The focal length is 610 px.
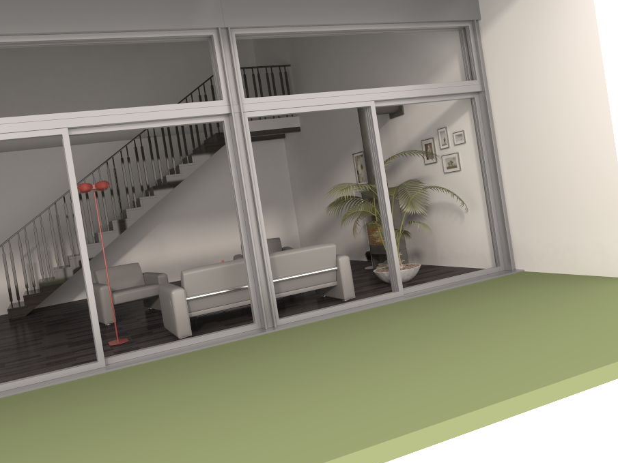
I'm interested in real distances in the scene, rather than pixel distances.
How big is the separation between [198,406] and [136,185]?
29.1ft

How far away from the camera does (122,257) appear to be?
12.1 metres

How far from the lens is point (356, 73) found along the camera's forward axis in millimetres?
10111

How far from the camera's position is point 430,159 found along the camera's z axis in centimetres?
860

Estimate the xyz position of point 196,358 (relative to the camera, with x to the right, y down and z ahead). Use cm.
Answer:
(-100, 113, 541)

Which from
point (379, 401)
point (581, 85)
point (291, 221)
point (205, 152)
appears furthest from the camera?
point (291, 221)

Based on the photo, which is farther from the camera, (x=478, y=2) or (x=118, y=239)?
(x=118, y=239)

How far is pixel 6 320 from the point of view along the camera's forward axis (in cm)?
1032

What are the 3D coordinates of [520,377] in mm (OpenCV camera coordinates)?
(1260, 868, 3656)

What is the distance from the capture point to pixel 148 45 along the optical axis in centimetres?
1330

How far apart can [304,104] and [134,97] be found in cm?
797

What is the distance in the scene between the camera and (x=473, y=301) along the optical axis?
6.01 m

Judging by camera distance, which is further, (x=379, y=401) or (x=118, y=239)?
(x=118, y=239)

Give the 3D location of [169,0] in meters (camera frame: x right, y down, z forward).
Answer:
(-1.35, -2.23, 5.73)

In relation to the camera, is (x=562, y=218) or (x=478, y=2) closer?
(x=562, y=218)

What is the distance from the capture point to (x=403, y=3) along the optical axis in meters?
6.78

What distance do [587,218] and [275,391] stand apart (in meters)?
4.01

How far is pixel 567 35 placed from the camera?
6.13 meters

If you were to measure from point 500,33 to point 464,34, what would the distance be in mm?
494

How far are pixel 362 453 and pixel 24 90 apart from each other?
11829 millimetres

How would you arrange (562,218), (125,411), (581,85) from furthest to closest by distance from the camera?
(562,218), (581,85), (125,411)

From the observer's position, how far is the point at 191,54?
13.7 meters

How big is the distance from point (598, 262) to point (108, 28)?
5.37m
